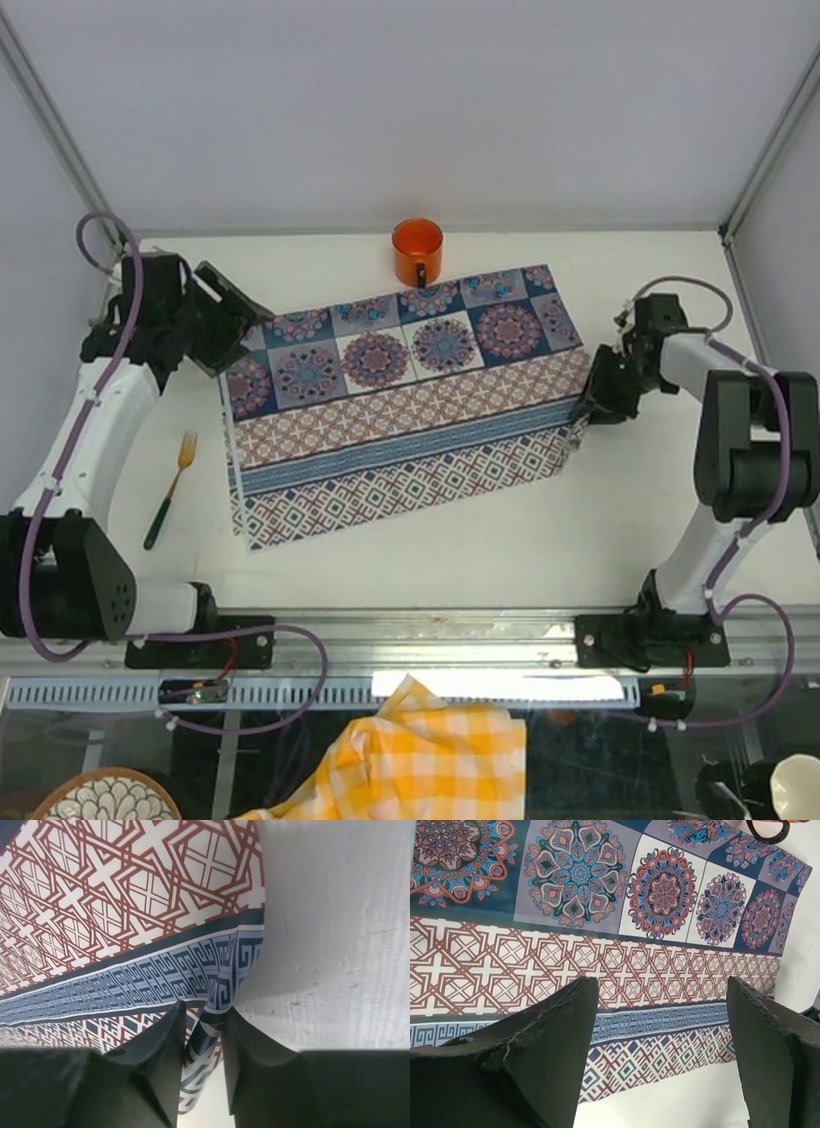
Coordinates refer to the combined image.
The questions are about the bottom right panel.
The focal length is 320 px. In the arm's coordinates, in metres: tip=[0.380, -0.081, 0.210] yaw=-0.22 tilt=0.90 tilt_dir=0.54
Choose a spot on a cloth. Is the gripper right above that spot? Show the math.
Cloth: at (603, 885)
Where the gripper would land: (520, 916)
Error right in the image ≈ 0.088 m
Error up in the image ≈ 0.023 m
Image right, in the arm's axes = (cos(yaw), sin(yaw)) = (cos(-0.22), sin(-0.22)) = (0.976, -0.218)
Image up, in the arm's axes = (-sin(yaw), cos(yaw)) = (0.218, 0.976)
Move = error right * image right + error up * image up = 0.088 * (0.976, -0.218) + 0.023 * (0.218, 0.976) = (0.091, 0.003) m
New position = tip + move = (0.380, -0.081) + (0.091, 0.003) = (0.471, -0.078) m
Distance to move = sqrt(0.091^2 + 0.003^2) = 0.091 m
Lined up (within 0.02 m)? 0.091 >= 0.02, so no
